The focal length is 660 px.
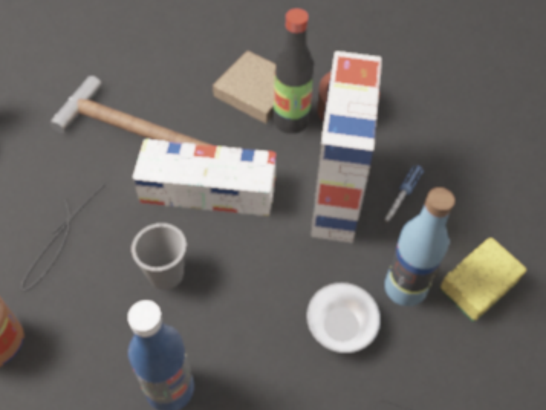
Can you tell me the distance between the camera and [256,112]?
1.10m

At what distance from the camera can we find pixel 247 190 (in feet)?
3.13

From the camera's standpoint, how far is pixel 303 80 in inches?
38.92

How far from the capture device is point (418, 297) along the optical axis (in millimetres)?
911

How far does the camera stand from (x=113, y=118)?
1078mm

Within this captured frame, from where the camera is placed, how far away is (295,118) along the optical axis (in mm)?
1061

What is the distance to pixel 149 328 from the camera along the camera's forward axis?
66.7 cm

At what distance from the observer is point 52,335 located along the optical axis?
905 millimetres
